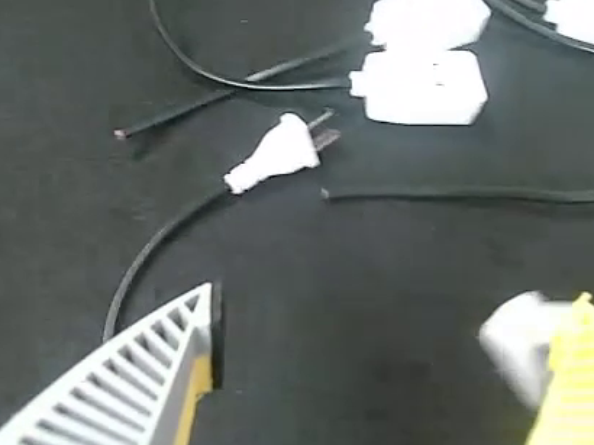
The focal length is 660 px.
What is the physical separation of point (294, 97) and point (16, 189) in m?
0.129

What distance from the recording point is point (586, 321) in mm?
117

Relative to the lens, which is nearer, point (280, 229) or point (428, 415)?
point (428, 415)

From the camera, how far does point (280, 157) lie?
0.276m

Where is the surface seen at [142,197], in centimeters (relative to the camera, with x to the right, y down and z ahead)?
(-6.5, -1.0, 27.3)

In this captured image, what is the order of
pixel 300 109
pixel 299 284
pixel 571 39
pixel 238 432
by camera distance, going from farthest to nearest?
pixel 571 39
pixel 300 109
pixel 299 284
pixel 238 432

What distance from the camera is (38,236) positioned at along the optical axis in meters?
0.260

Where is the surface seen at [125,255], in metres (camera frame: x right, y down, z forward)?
(-0.069, 0.013, 0.261)

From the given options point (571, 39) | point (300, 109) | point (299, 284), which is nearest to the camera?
point (299, 284)

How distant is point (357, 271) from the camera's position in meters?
0.269

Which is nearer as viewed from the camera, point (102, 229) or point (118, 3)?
point (102, 229)

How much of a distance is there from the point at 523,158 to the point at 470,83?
43mm

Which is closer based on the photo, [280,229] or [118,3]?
[280,229]

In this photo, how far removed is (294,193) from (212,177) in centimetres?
3.6

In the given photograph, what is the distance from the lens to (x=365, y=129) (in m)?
0.300

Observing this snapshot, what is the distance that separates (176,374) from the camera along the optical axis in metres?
0.100

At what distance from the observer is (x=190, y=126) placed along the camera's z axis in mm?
290

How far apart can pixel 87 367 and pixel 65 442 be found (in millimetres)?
15

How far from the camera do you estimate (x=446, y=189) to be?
11.42 inches

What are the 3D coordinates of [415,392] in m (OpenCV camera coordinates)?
(0.043, 0.063, 0.252)

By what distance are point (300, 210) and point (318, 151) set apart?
0.030 meters

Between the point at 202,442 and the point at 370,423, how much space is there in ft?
0.199

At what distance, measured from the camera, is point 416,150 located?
0.979 feet
